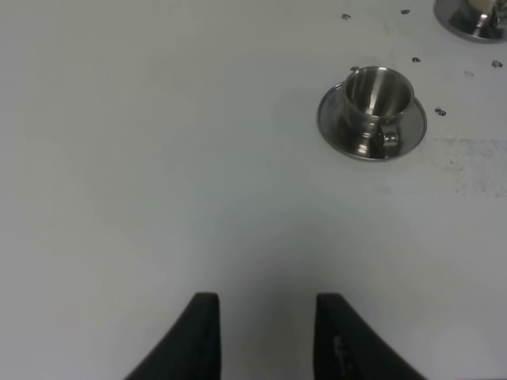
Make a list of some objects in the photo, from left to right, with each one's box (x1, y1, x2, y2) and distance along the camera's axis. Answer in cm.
1. metal saucer: [318, 83, 427, 162], 43.9 cm
2. metal cup: [342, 66, 414, 148], 43.5 cm
3. metal saucer: [434, 0, 507, 43], 52.0 cm

